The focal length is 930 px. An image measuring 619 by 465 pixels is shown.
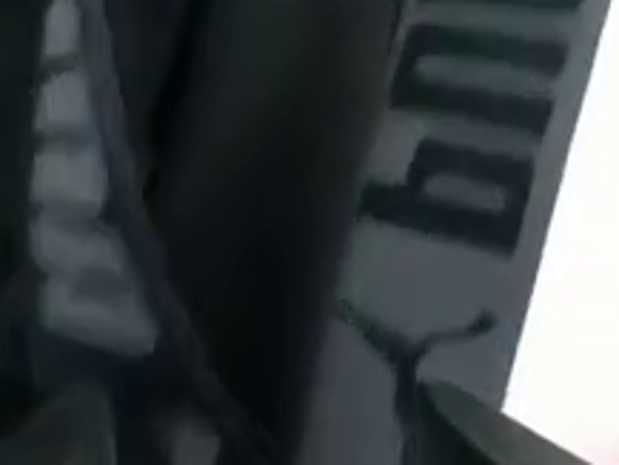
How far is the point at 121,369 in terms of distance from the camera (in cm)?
11.8

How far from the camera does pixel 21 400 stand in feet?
0.422

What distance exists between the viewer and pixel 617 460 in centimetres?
18.9

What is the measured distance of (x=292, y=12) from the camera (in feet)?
0.459

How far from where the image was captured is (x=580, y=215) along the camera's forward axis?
0.181 meters

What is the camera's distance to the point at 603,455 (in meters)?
0.188

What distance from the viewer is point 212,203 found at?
137mm

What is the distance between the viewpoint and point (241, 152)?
0.138 m
